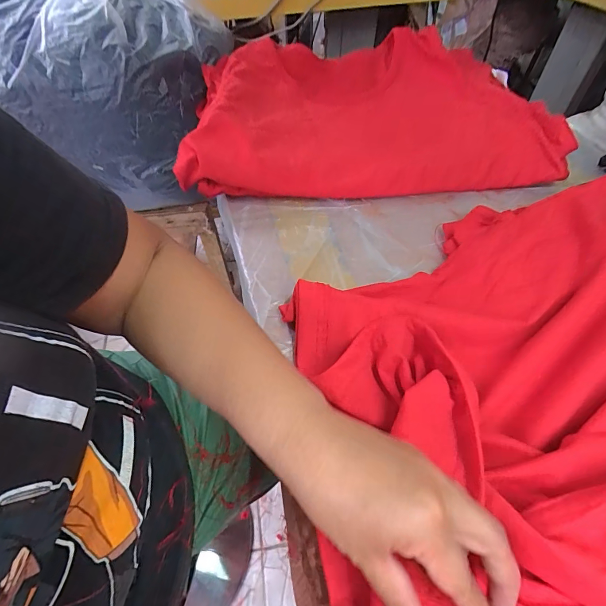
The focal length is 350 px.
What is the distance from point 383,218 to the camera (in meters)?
0.435

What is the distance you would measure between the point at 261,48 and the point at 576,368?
0.611 meters

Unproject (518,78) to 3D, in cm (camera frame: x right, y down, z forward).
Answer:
(97.3, -101.7, 156.8)

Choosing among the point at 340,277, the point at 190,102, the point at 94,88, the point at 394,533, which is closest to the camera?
the point at 394,533

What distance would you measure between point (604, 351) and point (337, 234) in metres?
0.271

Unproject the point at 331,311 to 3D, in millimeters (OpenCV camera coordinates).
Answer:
(25, 8, 313)

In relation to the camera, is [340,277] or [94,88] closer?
[340,277]

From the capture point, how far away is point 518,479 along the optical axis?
0.232 m

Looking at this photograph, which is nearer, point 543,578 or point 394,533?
point 394,533

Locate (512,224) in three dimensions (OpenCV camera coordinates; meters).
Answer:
(0.219, -0.082, 0.362)

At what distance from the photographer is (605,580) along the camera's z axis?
18.9 cm

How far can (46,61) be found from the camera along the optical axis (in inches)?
20.27

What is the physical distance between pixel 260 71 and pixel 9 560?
619 mm

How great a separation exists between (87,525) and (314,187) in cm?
40.0

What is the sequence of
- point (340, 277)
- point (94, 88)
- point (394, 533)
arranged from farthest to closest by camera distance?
point (94, 88)
point (340, 277)
point (394, 533)

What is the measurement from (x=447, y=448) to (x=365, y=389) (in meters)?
0.074

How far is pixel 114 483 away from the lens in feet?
0.717

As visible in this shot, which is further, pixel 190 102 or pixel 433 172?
pixel 190 102

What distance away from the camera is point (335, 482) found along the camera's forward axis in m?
0.177

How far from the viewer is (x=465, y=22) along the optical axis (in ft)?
3.253

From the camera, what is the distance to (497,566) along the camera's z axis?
18.2cm

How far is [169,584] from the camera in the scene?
0.901 ft

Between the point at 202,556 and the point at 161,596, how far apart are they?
2.378ft
